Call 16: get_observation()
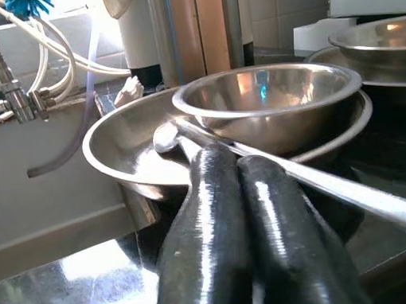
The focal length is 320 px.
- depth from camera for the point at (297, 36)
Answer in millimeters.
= 620
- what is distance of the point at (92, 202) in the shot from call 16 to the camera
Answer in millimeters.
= 603
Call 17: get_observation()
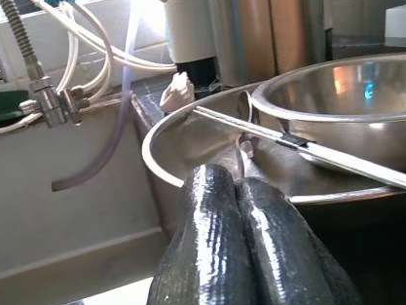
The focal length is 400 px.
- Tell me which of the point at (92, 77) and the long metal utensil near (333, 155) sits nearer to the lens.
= long metal utensil near (333, 155)
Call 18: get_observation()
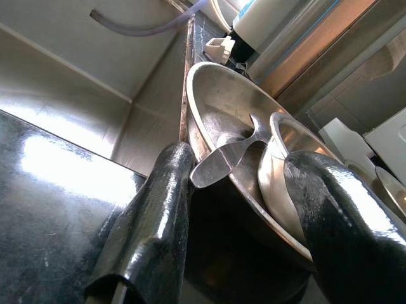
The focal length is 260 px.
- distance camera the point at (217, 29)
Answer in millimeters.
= 461
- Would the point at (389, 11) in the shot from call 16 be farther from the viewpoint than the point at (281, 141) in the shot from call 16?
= yes
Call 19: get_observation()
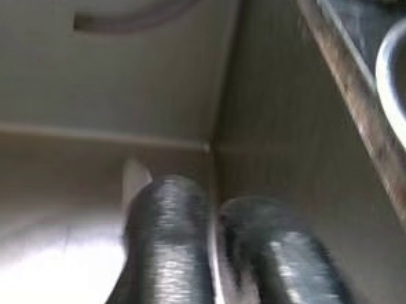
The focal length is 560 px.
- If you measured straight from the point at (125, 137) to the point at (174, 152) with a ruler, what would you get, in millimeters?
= 52
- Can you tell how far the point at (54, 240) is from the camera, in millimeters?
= 459
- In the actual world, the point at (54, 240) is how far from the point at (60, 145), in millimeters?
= 127
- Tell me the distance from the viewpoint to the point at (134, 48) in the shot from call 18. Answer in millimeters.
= 494
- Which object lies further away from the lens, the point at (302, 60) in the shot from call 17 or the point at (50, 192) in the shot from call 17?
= point at (50, 192) in the shot from call 17
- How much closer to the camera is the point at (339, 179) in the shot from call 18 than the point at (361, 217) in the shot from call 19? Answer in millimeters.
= 131
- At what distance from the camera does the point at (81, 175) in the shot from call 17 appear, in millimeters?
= 570
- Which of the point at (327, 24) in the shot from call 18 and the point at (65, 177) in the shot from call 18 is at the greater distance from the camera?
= point at (327, 24) in the shot from call 18
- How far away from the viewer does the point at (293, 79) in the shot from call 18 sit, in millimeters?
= 346
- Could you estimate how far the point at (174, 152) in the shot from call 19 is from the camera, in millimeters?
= 565
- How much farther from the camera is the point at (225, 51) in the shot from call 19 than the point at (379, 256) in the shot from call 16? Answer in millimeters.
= 371
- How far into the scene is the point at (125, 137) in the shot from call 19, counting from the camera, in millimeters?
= 569
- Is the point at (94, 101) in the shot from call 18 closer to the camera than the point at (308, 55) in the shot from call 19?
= no
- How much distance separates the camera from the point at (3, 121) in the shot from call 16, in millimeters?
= 491
